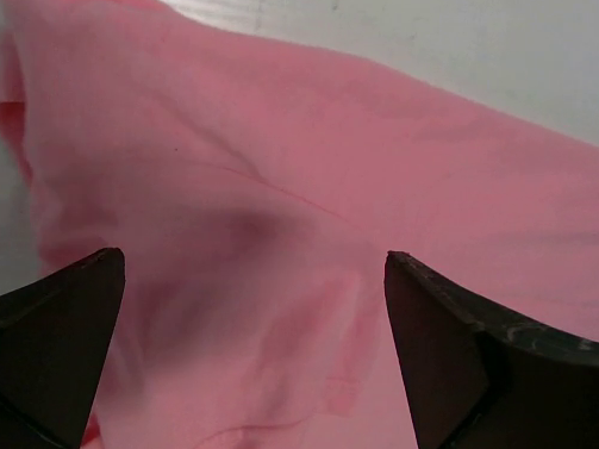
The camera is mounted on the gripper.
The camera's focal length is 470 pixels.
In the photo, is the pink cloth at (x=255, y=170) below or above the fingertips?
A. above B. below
A
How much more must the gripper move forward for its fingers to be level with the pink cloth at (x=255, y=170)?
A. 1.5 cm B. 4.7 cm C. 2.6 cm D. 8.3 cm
B
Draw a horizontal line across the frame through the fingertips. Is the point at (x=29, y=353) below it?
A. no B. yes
B
